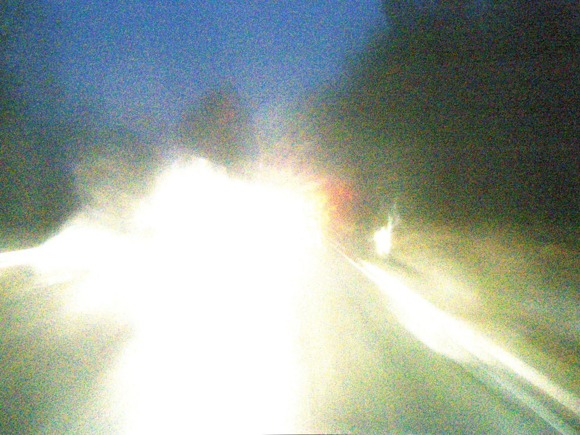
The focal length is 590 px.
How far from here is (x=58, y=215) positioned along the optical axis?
52.9ft

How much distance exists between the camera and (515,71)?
19.9 meters

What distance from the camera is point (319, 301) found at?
9.85m

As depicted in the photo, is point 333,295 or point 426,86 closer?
point 333,295

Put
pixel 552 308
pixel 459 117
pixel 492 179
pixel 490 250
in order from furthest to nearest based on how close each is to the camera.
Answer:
1. pixel 459 117
2. pixel 492 179
3. pixel 490 250
4. pixel 552 308

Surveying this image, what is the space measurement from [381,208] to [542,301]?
10.00 meters

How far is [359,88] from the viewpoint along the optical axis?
116ft

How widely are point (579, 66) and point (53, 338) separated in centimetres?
1223

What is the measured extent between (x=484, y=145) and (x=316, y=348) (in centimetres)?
1931

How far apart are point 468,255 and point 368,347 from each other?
11.5 m

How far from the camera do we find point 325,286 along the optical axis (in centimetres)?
1193

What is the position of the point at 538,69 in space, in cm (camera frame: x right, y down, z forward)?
(734, -415, 1702)

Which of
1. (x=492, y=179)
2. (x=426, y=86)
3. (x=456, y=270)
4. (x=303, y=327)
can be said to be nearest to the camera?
(x=303, y=327)

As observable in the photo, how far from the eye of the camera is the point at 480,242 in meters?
20.8

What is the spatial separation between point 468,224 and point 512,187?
15.2ft

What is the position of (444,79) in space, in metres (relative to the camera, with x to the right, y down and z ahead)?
(6.23, -5.30, 23.39)

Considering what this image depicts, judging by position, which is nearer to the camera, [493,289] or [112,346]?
[112,346]

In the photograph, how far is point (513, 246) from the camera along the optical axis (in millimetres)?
16914

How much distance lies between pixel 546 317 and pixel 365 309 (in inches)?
103

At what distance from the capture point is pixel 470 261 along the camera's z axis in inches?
631

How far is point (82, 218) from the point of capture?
16332 mm

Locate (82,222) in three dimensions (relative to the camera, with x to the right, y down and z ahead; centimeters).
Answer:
(-573, 13, 1638)

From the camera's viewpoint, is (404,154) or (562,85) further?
(404,154)
